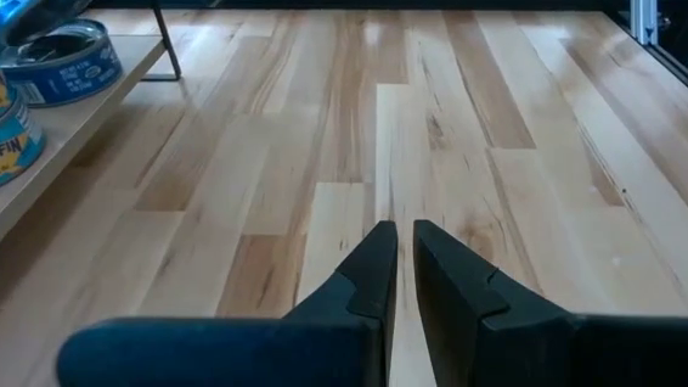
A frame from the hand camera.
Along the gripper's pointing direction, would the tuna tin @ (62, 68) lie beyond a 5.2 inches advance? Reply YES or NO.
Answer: YES
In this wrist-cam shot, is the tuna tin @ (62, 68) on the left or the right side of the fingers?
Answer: Left
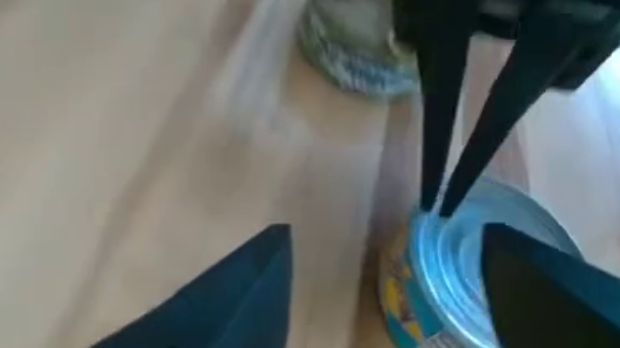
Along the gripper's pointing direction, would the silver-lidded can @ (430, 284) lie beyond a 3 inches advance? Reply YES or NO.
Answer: NO
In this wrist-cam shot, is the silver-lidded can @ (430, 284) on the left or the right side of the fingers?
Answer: Right
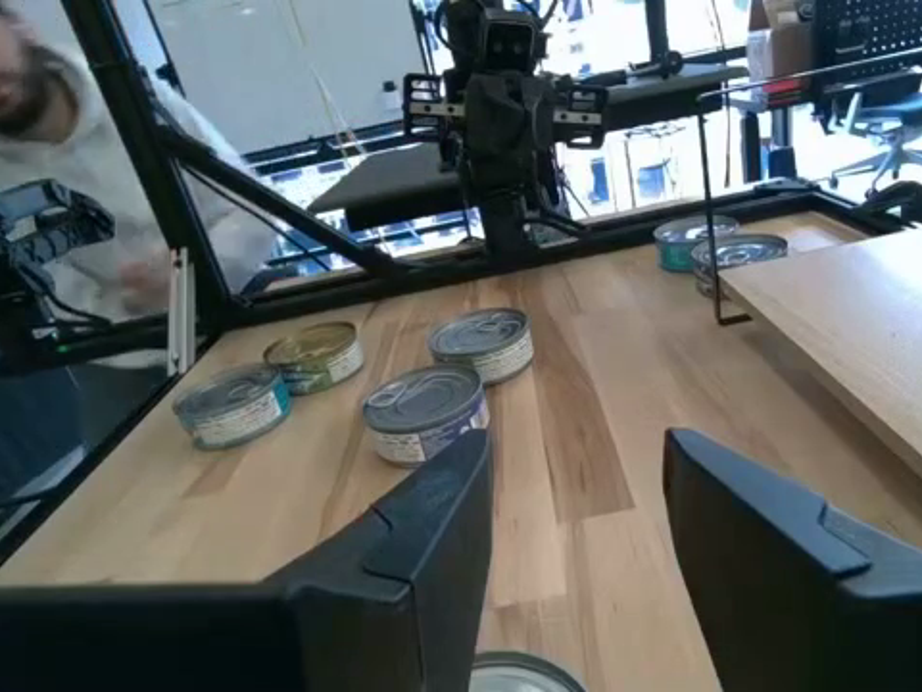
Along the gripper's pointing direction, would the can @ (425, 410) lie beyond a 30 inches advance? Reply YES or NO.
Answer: NO
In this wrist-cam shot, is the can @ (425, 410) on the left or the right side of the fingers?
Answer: Left
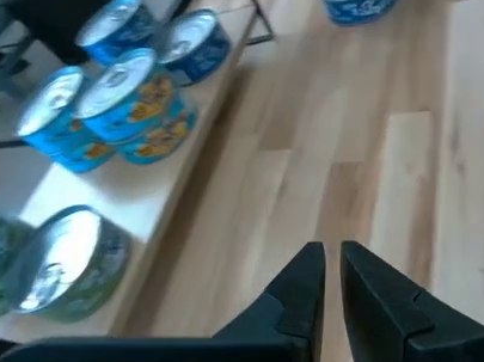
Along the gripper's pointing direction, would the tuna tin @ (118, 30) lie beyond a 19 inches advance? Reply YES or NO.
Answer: NO
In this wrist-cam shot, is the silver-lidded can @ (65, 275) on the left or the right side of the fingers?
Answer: Left
